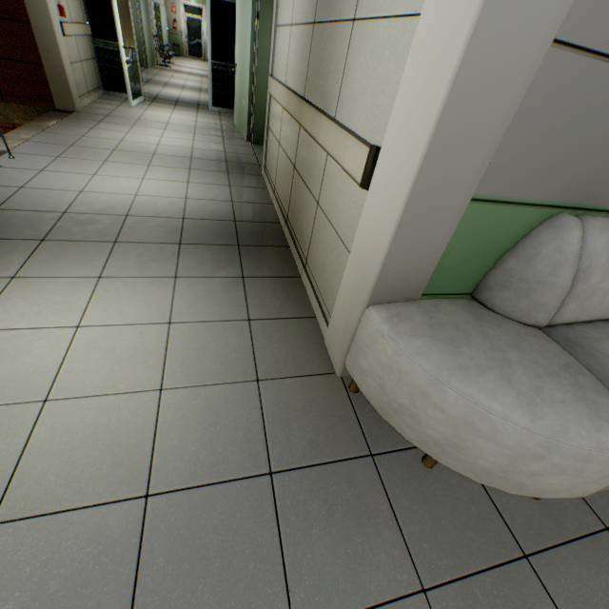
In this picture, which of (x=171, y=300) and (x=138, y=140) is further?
(x=138, y=140)

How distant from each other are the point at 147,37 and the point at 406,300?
1528 cm

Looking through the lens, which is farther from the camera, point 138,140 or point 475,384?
point 138,140

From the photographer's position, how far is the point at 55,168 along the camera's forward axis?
11.2ft

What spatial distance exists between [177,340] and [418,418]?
55.0 inches

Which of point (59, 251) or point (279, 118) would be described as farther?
point (279, 118)

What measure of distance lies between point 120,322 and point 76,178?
2476 mm

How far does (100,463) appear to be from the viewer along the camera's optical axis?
1278 mm

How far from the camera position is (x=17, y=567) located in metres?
1.01

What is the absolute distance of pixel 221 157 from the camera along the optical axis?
15.5 feet

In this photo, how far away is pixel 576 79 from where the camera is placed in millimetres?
1031

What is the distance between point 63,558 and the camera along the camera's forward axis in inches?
41.1

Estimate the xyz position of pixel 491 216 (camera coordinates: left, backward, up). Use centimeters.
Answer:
(-82, -134, 39)

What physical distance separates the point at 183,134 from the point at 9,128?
3.02 metres

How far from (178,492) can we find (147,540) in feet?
0.57

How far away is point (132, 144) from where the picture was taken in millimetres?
4523

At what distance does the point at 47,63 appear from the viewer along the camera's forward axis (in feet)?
16.0

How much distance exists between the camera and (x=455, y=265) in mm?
1486

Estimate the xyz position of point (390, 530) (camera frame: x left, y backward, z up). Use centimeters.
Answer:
(-36, -127, -94)

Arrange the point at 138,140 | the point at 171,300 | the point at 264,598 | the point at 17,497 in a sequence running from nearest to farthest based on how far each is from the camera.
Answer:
the point at 264,598, the point at 17,497, the point at 171,300, the point at 138,140

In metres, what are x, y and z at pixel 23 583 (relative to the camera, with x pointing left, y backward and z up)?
(0.91, -0.98, -0.90)

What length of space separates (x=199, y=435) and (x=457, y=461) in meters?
1.15

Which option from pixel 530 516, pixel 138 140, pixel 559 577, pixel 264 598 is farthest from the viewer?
pixel 138 140
